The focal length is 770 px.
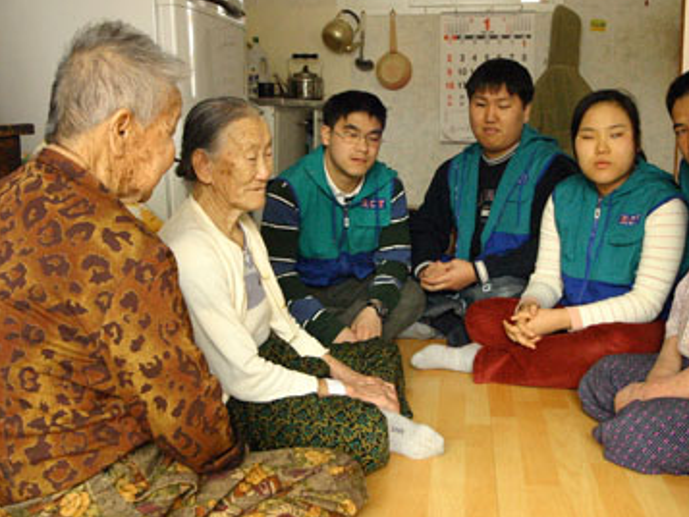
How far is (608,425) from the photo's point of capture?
2009 mm

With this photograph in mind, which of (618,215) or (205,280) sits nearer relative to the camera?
(205,280)

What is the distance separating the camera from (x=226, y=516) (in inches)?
60.0

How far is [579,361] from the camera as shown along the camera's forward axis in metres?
2.49

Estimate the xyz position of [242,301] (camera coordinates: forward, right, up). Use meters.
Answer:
(1.91, -0.25, -0.11)

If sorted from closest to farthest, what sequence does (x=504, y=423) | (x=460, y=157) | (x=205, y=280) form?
(x=205, y=280), (x=504, y=423), (x=460, y=157)

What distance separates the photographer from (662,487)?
6.13 feet

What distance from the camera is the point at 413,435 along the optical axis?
2043 mm

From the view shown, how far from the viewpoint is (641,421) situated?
192 cm

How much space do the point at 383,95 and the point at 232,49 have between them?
2534 millimetres

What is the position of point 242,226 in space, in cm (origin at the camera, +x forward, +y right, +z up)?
(203, -27, 8)

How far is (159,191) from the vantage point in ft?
9.06

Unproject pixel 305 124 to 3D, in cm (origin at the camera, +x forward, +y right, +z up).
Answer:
(534, -26, 93)

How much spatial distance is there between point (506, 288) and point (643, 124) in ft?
9.70

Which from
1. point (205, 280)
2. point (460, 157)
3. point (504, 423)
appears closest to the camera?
point (205, 280)

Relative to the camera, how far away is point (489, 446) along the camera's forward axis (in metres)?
2.12

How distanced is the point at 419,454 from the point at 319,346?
420 millimetres

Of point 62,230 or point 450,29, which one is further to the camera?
point 450,29

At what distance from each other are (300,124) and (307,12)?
101cm

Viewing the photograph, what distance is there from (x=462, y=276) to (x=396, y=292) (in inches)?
11.5

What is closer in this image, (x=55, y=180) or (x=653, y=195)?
(x=55, y=180)

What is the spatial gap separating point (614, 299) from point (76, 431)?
5.85ft

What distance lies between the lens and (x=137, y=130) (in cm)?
143
